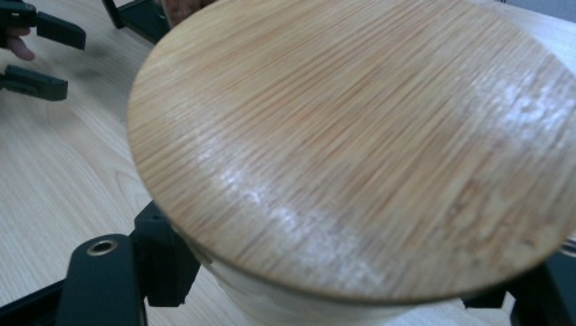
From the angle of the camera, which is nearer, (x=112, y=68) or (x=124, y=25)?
(x=112, y=68)

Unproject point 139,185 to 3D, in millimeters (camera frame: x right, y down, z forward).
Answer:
(-116, 18, 230)

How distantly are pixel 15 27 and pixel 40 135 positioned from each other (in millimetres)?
110

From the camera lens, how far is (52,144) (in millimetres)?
256

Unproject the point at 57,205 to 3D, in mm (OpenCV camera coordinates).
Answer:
(-173, 32, 221)

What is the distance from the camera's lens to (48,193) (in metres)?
0.228

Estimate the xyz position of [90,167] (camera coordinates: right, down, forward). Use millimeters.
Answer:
(-162, 4, 241)

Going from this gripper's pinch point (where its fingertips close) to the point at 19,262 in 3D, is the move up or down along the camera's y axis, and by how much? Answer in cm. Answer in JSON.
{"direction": "down", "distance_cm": 6.0}

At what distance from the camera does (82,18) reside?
383 mm

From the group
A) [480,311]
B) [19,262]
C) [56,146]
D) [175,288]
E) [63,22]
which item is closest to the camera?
[175,288]

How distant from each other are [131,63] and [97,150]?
12.2 cm

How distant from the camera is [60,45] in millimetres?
347

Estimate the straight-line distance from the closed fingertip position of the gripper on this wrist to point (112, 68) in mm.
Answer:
306

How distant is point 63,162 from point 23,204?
4.1cm

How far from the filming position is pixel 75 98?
0.291 metres

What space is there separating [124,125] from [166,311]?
0.564 ft

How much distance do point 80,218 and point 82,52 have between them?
0.224 m

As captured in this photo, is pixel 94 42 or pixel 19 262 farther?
pixel 94 42

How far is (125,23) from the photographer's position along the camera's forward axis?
1.164 ft

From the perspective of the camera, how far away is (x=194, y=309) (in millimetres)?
177

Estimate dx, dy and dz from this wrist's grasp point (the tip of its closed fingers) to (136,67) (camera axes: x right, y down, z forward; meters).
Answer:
(-0.172, -0.110, 0.206)

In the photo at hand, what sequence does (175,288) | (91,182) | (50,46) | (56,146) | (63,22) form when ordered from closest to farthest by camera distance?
(175,288) < (91,182) < (56,146) < (63,22) < (50,46)

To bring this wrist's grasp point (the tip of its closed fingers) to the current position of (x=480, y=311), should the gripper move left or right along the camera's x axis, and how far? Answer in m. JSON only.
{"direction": "right", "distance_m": 0.104}

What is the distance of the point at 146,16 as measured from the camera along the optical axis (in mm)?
350

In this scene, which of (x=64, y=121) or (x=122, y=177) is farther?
(x=64, y=121)

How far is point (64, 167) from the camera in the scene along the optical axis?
0.242 metres
